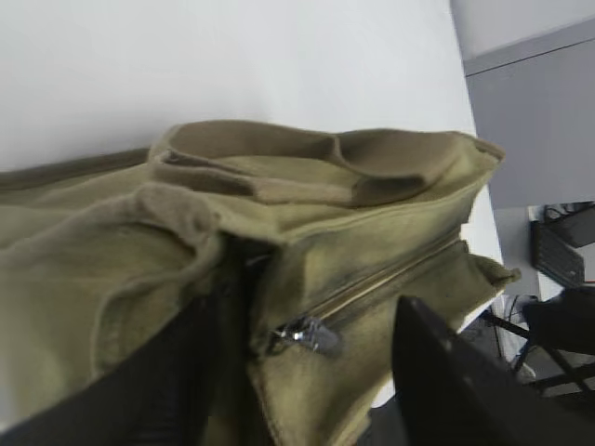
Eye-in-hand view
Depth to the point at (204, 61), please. 26.1 cm
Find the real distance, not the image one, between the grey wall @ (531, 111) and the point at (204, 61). 58.2 cm
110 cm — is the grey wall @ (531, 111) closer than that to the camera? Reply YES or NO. YES
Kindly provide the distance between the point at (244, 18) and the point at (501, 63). 51.5 cm
